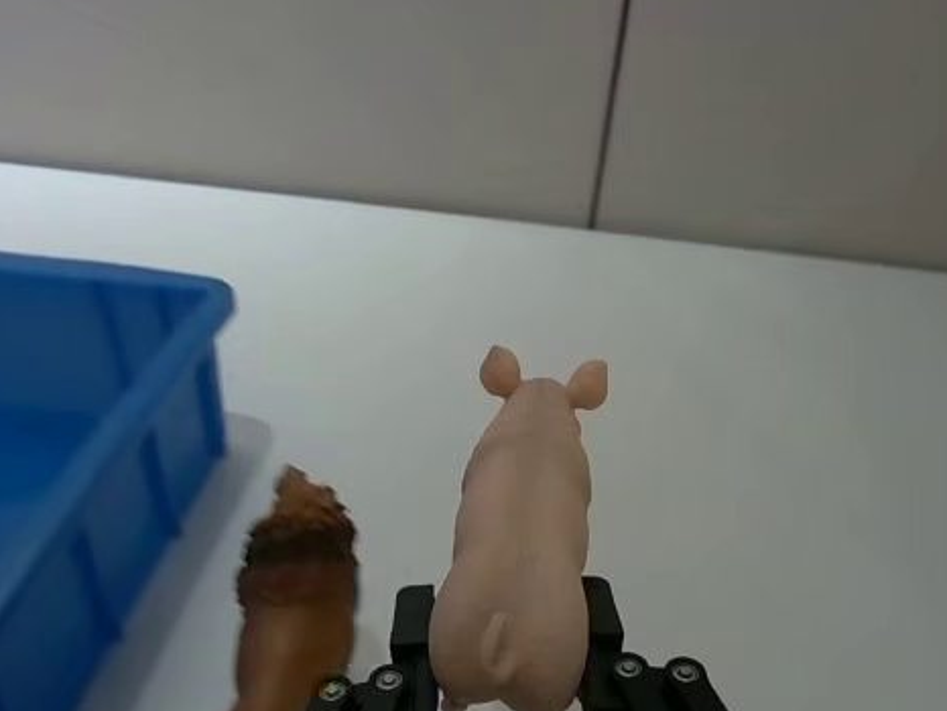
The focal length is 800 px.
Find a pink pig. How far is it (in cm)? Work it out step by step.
Location: (509, 622)
Opposite edges: (455, 550), (581, 567)
Span in the image = sqrt((581 - 455)^2 + (567 - 550)^2) = 127 px
True span: about 2.5 cm
Distance from the camera = focal length * true span / span in the image = 800 * 2.5 / 127 = 15.7 cm
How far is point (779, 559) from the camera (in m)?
0.32
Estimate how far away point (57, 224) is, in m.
0.49
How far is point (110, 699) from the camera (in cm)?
24.4
